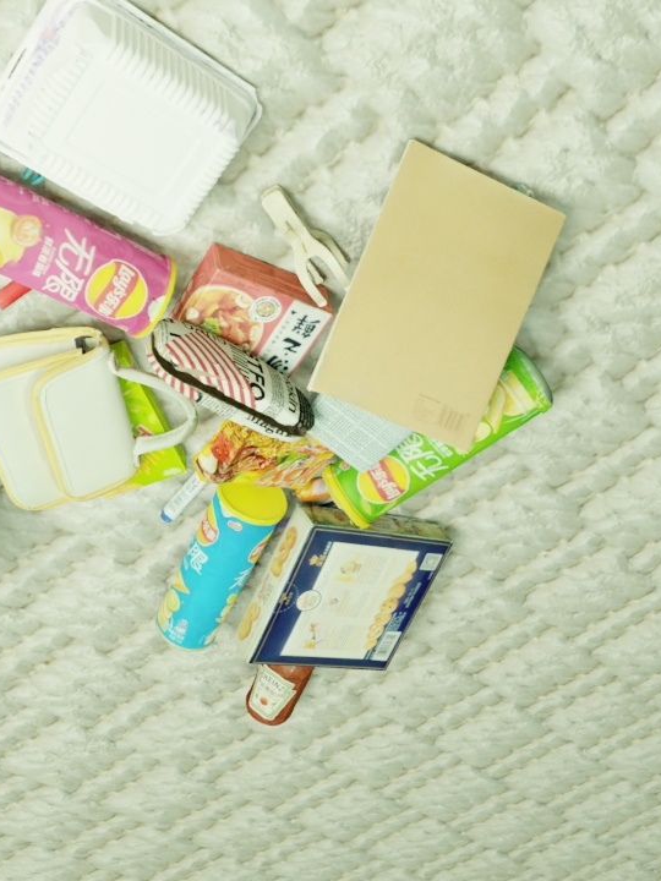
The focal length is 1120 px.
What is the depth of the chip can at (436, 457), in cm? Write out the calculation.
Opposite edges: (333, 502), (539, 369)
Actual size across the line of sight ≈ 22.9 cm
Size in the image = √((539 - 333)² + (502 - 369)²) = 245 px
Depth = focal length · actual size / size in the image = 1120 · 22.9 / 245 = 104.7 cm
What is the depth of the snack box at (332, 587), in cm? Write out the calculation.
Opposite edges: (246, 658), (447, 533)
Actual size across the line of sight ≈ 24.8 cm
Size in the image = √((447 - 246)² + (658 - 533)²) = 237 px
Depth = focal length · actual size / size in the image = 1120 · 24.8 / 237 = 117.2 cm
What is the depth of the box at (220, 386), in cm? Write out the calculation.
Opposite edges: (148, 336), (313, 425)
Actual size across the line of sight ≈ 15.3 cm
Size in the image = √((313 - 148)² + (425 - 336)²) = 187 px
Depth = focal length · actual size / size in the image = 1120 · 15.3 / 187 = 91.6 cm
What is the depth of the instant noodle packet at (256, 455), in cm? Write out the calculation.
Opposite edges: (200, 449), (335, 460)
Actual size across the line of sight ≈ 12.6 cm
Size in the image = √((335 - 200)² + (460 - 449)²) = 135 px
Depth = focal length · actual size / size in the image = 1120 · 12.6 / 135 = 104.5 cm
